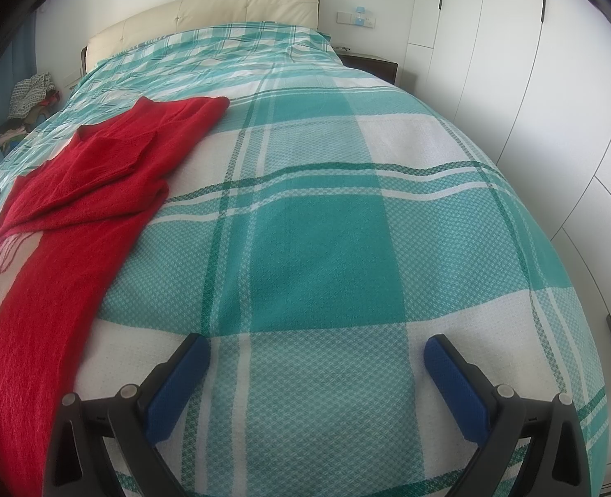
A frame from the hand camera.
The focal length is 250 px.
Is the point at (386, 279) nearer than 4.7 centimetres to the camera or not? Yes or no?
No
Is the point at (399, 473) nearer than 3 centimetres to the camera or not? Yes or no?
No
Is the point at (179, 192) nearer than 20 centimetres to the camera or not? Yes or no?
Yes
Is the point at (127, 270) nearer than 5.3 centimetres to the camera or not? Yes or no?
No
